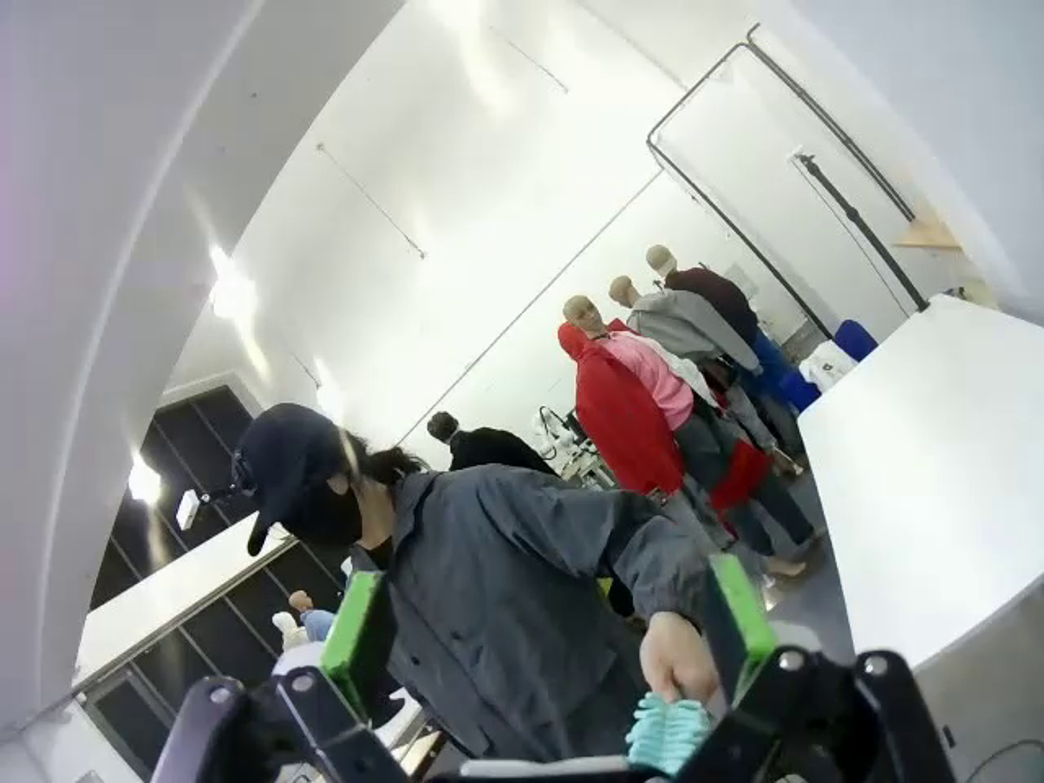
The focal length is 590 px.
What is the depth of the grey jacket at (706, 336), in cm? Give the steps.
Actual span: about 83.0 cm
Edge pixels: (640, 297), (758, 367)
Span in pixels = sqrt((758 - 640)^2 + (367 - 297)^2) = 137 px
Distance = focal length * actual span / span in pixels = 590 * 83.0 / 137 = 357.4 cm
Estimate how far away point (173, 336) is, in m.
2.246
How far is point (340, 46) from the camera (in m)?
1.705
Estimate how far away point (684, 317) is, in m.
3.369
